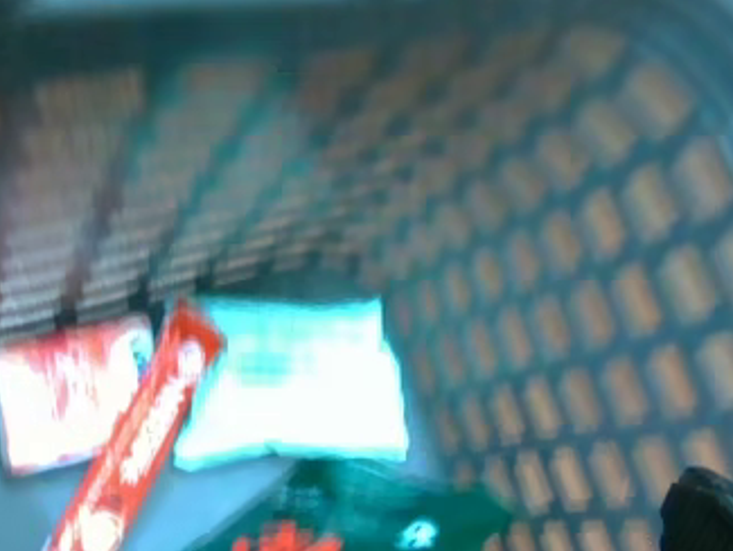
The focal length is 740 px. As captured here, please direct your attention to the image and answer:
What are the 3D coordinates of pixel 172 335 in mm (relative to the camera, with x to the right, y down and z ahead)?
(-91, 28, 334)

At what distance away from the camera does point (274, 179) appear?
0.904 feet

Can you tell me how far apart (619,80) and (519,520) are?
0.724 ft

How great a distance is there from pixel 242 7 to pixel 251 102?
0.047 meters

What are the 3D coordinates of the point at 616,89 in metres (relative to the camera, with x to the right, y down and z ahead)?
(0.091, -0.069, 0.279)

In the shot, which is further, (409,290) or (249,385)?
(409,290)

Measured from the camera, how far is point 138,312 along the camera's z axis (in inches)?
13.38

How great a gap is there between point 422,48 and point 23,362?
0.216 meters

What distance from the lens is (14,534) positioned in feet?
1.011

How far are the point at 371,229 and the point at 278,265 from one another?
0.175 ft

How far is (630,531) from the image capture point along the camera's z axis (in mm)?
334

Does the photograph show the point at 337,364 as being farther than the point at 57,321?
Yes

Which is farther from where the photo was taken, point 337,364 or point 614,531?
point 337,364

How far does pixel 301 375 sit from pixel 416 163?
12.4 centimetres

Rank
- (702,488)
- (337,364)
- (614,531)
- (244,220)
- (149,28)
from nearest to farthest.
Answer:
(702,488)
(149,28)
(244,220)
(614,531)
(337,364)

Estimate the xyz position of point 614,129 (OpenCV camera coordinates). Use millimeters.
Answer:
(94, -56, 291)

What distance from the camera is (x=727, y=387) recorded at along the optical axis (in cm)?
29.2

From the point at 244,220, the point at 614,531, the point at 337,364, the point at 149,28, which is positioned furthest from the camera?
the point at 337,364

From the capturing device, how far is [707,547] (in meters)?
0.086

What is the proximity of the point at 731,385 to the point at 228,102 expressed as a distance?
8.49 inches

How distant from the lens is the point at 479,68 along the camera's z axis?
25.1 centimetres

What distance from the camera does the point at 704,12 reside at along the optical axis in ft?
0.808

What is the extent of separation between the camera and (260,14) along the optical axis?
0.168 metres
